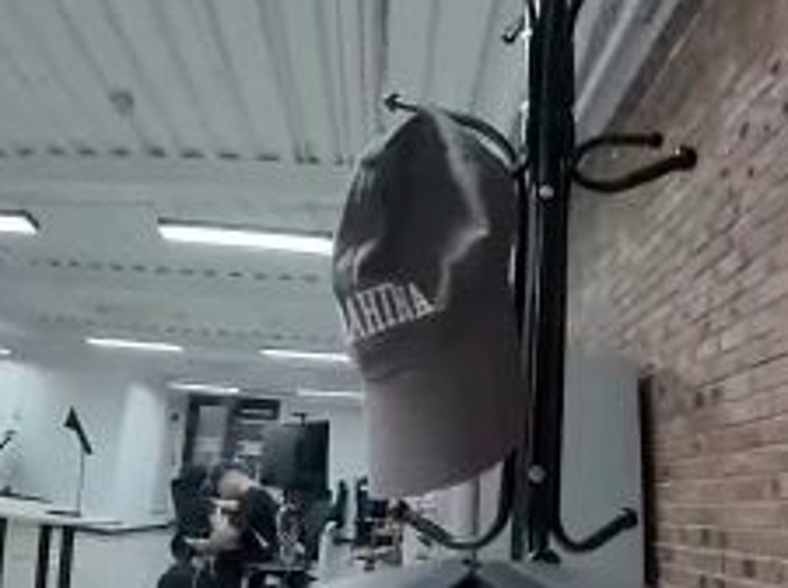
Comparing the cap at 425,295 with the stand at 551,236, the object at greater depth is the stand.
